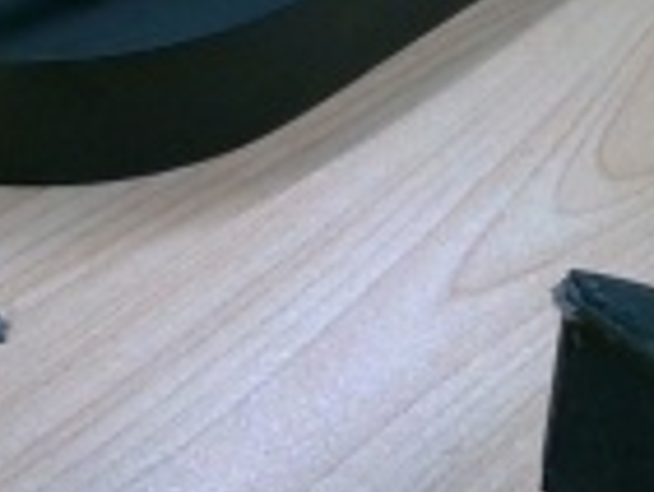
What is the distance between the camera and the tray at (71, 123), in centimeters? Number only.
18.9
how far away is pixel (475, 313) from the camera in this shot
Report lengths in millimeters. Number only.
183
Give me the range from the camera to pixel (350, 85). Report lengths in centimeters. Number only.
22.7
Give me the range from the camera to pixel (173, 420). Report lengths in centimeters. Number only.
16.4
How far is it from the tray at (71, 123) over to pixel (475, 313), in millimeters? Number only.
83
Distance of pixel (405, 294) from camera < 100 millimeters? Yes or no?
No
